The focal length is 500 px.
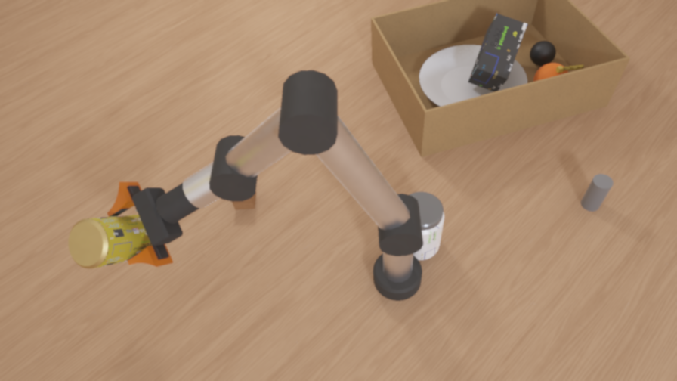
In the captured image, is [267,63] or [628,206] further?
[267,63]

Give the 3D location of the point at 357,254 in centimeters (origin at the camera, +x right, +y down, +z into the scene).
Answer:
(3.3, 10.8, 84.4)

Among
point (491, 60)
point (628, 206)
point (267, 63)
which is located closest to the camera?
point (628, 206)

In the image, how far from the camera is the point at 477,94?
1.044 meters

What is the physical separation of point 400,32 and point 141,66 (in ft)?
2.035

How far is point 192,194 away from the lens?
643 millimetres

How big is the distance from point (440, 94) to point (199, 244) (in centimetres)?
57.5

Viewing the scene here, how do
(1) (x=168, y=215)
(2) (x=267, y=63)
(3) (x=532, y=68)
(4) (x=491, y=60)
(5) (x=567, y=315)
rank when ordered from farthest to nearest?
1. (2) (x=267, y=63)
2. (3) (x=532, y=68)
3. (4) (x=491, y=60)
4. (5) (x=567, y=315)
5. (1) (x=168, y=215)

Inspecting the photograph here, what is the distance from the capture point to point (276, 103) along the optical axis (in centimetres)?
108.4

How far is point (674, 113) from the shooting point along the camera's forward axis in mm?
981

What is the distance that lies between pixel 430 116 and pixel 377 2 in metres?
0.540

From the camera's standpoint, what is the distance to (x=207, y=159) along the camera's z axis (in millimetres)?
1001

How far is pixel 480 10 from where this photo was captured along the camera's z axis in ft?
3.627

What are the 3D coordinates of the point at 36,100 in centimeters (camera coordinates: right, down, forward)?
(-69.8, -20.7, 114.9)

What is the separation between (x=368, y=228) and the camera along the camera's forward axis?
874mm

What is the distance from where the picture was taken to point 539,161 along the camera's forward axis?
0.934 meters

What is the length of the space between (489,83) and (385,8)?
1.297 ft

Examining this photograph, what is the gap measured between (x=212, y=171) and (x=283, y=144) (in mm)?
162

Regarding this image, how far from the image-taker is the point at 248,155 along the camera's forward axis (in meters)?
0.575

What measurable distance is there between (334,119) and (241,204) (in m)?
0.462

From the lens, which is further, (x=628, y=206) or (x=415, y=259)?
(x=628, y=206)

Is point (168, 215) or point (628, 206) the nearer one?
point (168, 215)

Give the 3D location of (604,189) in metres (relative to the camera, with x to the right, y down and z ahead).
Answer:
(0.433, -0.002, 0.810)
